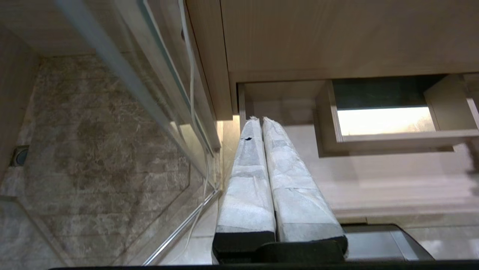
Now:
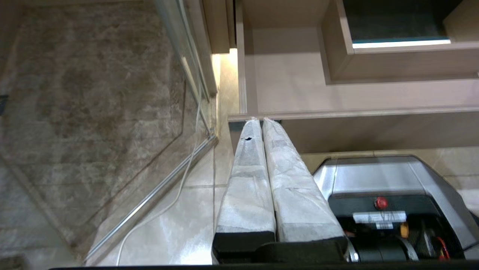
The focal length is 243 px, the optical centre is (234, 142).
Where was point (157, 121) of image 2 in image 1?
[166, 174]
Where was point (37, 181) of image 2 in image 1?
[58, 232]
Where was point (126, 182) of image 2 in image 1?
[139, 233]
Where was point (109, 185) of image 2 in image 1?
[123, 237]
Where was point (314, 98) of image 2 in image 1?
[309, 169]
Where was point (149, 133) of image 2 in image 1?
[158, 186]
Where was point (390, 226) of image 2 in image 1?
out of view
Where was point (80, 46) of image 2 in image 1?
[93, 97]
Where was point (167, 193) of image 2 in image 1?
[176, 243]
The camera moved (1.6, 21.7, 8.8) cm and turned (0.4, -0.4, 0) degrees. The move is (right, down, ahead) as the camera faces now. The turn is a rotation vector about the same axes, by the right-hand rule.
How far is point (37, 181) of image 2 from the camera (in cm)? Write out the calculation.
Match in image 1: (58, 232)
Lens distortion: small
Without the rotation = (58, 232) rotated by (-0.4, 0.4, 0) degrees = (60, 233)
Disparity in y = 233 - 181 = 52 px
Pixels from centre = 233 - 142 = 91 px
Depth = (focal length * move down - pixels from centre * move ahead) / disparity = (243 * 21.7 - 91 * 8.8) / 52 = (5273.1 - 800.8) / 52 = 4472.3 / 52 = 86.0 cm
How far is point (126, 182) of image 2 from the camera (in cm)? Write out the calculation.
Match in image 1: (139, 233)
Lens distortion: small
Without the rotation = (139, 233) rotated by (-0.4, 0.4, 0) degrees = (141, 235)
Disparity in y = 235 - 182 = 53 px
Pixels from centre = 235 - 142 = 93 px
Depth = (focal length * move down - pixels from centre * move ahead) / disparity = (243 * 21.7 - 93 * 8.8) / 53 = (5273.1 - 818.4) / 53 = 4454.7 / 53 = 84.1 cm
